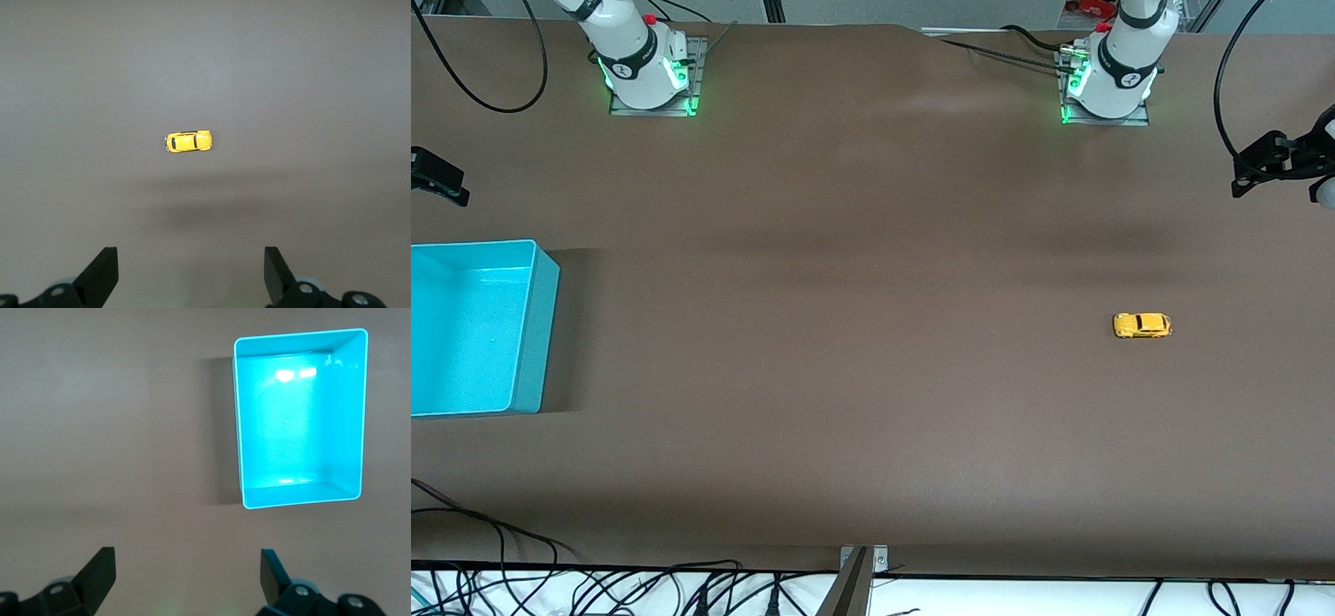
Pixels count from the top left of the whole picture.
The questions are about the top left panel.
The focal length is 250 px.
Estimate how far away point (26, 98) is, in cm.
58.5
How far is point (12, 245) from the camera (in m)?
0.647
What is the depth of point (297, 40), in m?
0.556
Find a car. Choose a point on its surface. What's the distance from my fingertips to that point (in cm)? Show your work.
Where the fingertips would meet: pixel (191, 250), depth: about 16.4 cm
Car: pixel (188, 141), depth: about 56.7 cm
Ahead = object depth - fingertip depth = 56.7 - 16.4 = 40.3 cm
Right of the fingertips: about -3.1 cm
Down from the fingertips: about -9.6 cm
Straight-line distance = sqrt(ahead^2 + right^2 + down^2) = sqrt(40.3^2 + (-3.1)^2 + (-9.6)^2) = 41.5 cm
